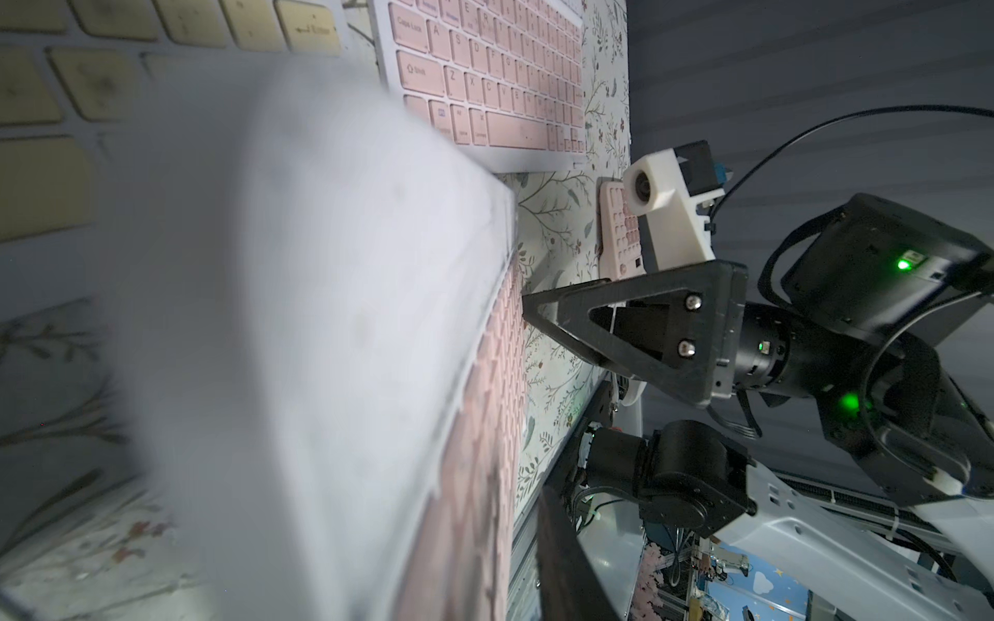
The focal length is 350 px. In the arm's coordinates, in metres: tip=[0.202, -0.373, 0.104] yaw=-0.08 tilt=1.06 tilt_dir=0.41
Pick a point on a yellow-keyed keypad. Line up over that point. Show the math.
Yellow-keyed keypad: at (319, 44)
Where the gripper would land: (318, 436)
Gap right in the image ≈ -0.001 m
Gap up in the image ≈ 0.140 m
Image right, in the arm's axes = (cos(yaw), sin(yaw)) = (cos(-0.08), sin(-0.08)) = (0.997, -0.080)
Image up, in the arm's axes = (-sin(yaw), cos(yaw)) = (0.080, 0.997)
Move = gap right * image right + gap up * image up = -0.001 * (0.997, -0.080) + 0.140 * (0.080, 0.997) = (0.010, 0.140) m
Goal = tip + move = (0.202, -0.373) + (0.010, 0.140) = (0.212, -0.233) m
Distance to move = sqrt(0.010^2 + 0.140^2) = 0.140 m
Lined up already (within 0.02 m)? 0.140 >= 0.02, so no
